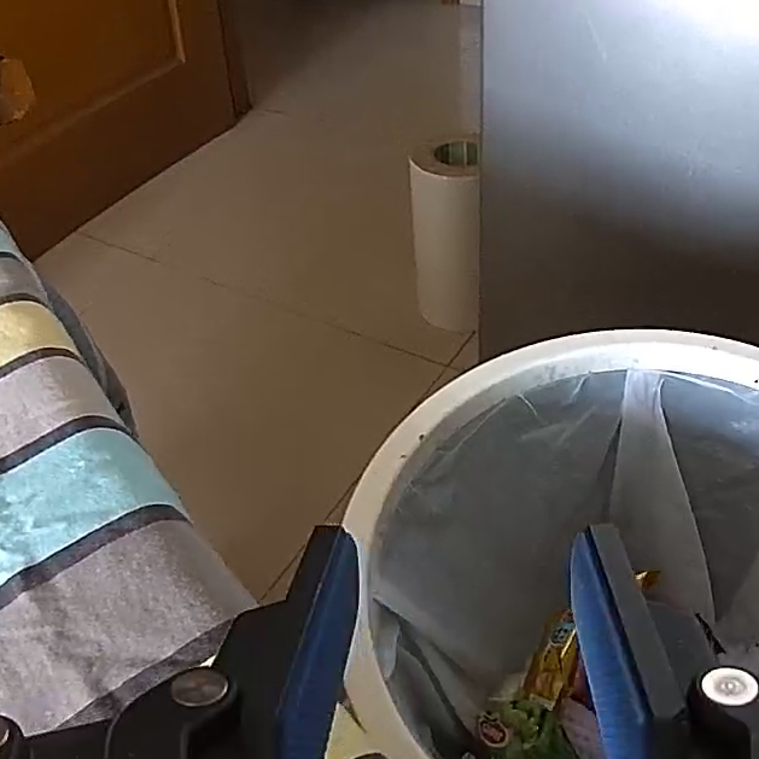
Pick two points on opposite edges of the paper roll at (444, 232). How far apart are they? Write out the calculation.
Real size ≈ 26.2 cm
Edge pixels: (444, 140), (444, 328)
Apparent size = 328 - 140 = 188 px
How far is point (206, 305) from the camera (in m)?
1.101
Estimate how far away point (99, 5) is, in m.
1.140
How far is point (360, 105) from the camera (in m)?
1.677
